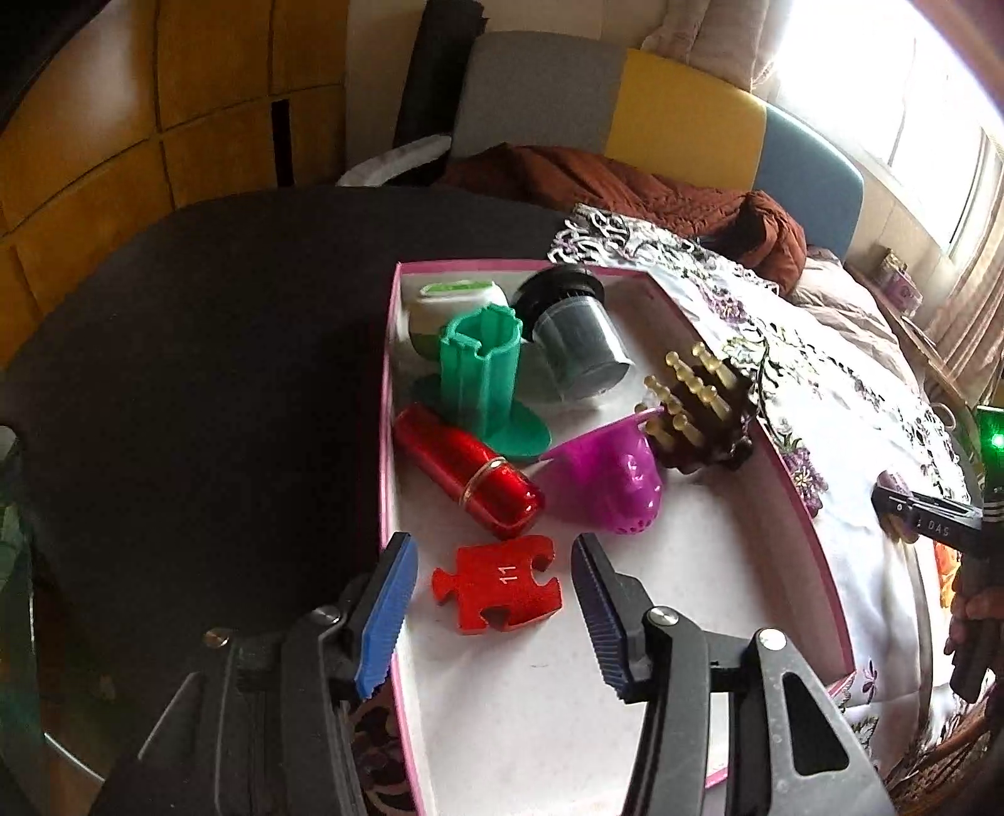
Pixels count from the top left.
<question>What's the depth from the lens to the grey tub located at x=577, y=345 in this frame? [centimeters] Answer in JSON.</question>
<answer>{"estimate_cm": 18.1}</answer>
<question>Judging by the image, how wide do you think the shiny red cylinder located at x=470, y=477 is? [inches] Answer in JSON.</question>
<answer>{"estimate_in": 1.0}</answer>
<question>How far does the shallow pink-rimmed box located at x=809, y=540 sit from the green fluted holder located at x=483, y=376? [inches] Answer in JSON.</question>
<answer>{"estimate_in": 6.9}</answer>
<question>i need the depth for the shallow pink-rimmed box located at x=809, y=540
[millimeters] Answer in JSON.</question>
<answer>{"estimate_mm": 137}</answer>
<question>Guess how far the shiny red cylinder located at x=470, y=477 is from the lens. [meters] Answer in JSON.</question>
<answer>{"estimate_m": 0.149}</answer>
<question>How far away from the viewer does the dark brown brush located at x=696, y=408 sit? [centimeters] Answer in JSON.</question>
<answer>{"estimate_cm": 15.7}</answer>
